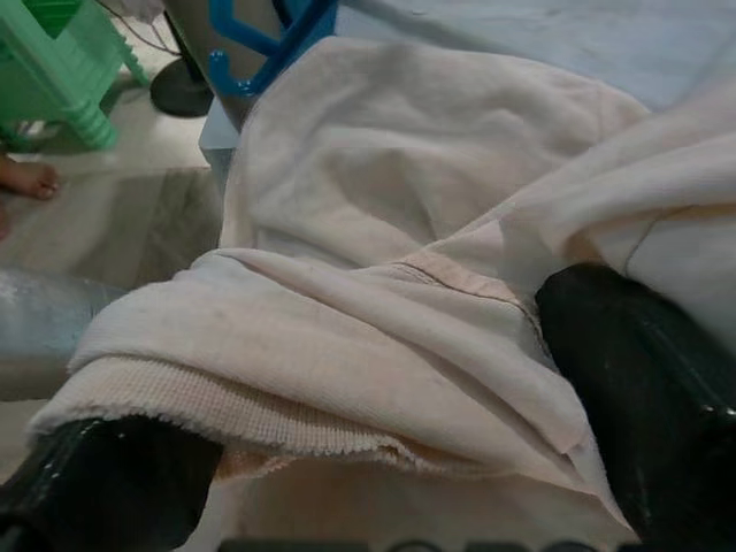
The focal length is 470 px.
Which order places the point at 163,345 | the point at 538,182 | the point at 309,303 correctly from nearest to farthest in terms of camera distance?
the point at 163,345
the point at 309,303
the point at 538,182

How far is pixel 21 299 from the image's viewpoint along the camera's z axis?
1.117ft

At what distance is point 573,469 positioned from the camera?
7.4 centimetres

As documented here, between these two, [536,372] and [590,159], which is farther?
[590,159]

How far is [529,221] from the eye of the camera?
9.6 centimetres

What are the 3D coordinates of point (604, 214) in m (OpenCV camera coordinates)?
(0.039, -0.009, 0.077)

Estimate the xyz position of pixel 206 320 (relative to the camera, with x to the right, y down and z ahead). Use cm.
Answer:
(-2.2, 0.7, 6.4)

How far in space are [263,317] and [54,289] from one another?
1.229ft

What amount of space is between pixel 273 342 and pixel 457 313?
39 mm

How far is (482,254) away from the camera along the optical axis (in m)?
0.103

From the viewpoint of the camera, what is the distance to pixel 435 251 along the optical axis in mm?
109

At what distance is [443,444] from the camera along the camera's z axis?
0.232ft

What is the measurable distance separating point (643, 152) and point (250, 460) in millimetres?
85

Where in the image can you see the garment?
(401, 229)

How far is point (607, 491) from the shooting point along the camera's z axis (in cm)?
6.9

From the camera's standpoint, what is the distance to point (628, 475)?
65 millimetres

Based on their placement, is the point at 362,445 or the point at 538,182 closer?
the point at 362,445

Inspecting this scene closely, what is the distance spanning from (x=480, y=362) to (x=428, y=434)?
0.049ft
